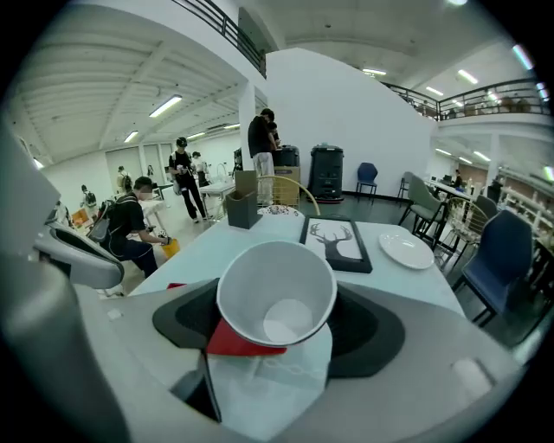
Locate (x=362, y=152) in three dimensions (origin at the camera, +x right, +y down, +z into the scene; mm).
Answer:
(1819, -1397, 2281)

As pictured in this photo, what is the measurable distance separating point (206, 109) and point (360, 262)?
4757mm

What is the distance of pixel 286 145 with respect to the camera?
231.2 centimetres

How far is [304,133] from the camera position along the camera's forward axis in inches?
97.74

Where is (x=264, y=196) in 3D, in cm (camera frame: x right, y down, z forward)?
(-19.1, -38.7, 223.2)

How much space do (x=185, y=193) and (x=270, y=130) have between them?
1766 mm

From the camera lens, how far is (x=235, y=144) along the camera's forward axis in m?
4.235

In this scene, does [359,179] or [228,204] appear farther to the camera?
[359,179]

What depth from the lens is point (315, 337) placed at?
5.09 inches

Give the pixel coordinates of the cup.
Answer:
(277,295)

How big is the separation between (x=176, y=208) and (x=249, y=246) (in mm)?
3636

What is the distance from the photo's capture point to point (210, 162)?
4.802 m

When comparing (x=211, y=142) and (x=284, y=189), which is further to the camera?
(x=211, y=142)

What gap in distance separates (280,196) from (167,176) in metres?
5.716

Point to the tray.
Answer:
(242, 341)

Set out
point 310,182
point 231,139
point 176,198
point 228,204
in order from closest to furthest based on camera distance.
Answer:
1. point 228,204
2. point 310,182
3. point 176,198
4. point 231,139

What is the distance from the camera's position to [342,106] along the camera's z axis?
2027 mm

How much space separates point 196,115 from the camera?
3.100 m

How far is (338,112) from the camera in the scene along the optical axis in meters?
2.097
